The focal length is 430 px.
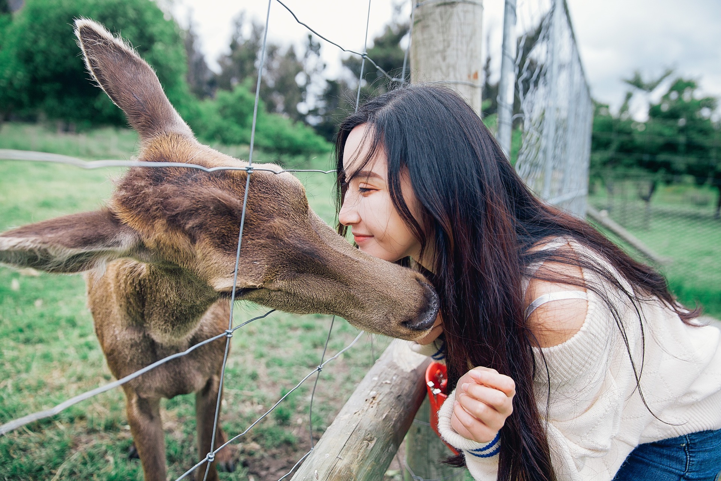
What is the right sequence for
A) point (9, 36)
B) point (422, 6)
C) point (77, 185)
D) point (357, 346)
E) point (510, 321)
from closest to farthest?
1. point (510, 321)
2. point (422, 6)
3. point (357, 346)
4. point (77, 185)
5. point (9, 36)

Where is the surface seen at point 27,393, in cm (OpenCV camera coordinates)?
(-246, 113, 316)

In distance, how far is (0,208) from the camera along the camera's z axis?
7324mm

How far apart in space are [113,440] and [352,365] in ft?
6.35

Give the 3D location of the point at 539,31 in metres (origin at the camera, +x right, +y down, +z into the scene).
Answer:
(1.55, -1.82, 3.72)

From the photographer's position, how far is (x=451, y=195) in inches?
59.8

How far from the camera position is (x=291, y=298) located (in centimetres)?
157

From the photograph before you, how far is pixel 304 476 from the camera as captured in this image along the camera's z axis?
141 cm

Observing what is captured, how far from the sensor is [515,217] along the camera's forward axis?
1721 mm

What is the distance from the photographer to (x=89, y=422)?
2.95 meters

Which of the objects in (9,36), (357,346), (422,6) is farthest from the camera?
(9,36)

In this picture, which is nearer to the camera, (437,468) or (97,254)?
(97,254)

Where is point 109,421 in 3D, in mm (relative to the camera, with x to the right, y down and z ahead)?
(-1754, 1263, 2994)

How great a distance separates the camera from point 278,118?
26.2 metres

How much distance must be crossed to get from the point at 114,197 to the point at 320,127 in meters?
24.8

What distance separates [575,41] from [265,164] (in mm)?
4974

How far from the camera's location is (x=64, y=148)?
18.0 m

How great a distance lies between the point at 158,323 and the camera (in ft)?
6.67

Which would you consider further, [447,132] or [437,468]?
[437,468]

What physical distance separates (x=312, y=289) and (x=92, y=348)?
3324 millimetres

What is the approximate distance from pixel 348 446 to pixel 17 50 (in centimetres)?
1848

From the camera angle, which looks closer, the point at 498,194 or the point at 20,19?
the point at 498,194

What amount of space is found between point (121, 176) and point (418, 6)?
1.65 m
